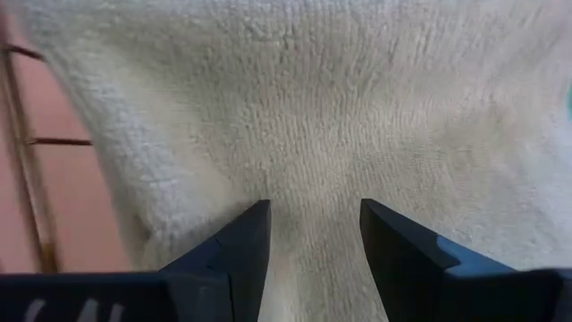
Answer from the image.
(1) Calculate the tool-frame translation, excluding approach, that aligns the gripper with the fuzzy pale towel at <304, 117>. Answer in inches. Roughly is fine. Answer in a sentence.
Solution: Move the gripper 0 in left and 1 in up.
(2) How much reach is still needed along the approach axis to get level with the fuzzy pale towel at <304, 117>? Answer in inches. Roughly is fine. Tell me briefly.
Solution: Still 1 in.
